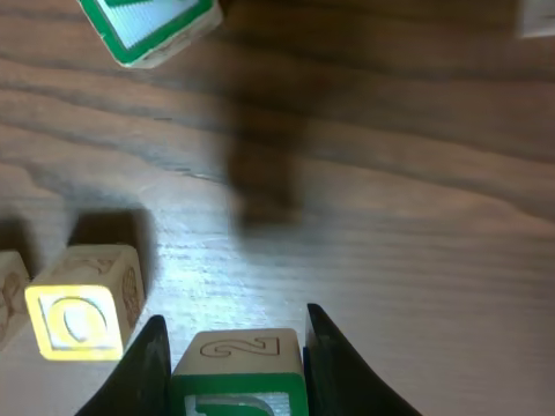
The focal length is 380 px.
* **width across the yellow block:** 2.9 centimeters
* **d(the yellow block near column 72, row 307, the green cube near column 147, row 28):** 8.9 centimeters
